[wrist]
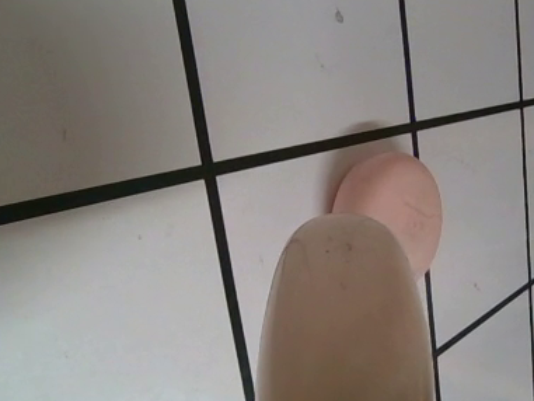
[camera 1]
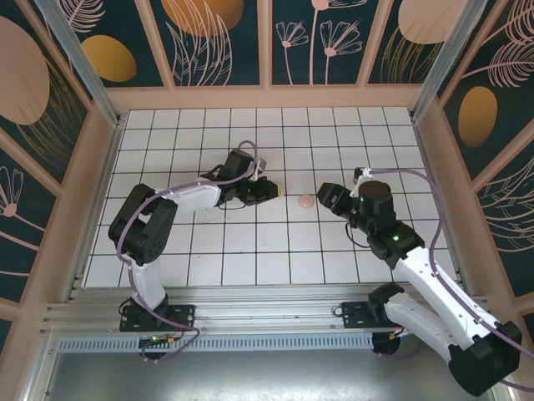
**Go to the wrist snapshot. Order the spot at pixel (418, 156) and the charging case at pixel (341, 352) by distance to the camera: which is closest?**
The charging case at pixel (341, 352)

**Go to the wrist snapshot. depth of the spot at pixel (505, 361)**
Approx. 28.1 cm

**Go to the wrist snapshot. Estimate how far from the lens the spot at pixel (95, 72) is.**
Approx. 13.8 cm

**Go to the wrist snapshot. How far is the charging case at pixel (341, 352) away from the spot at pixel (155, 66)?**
Approx. 10.6 cm

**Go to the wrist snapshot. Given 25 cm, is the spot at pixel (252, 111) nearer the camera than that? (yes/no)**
Yes

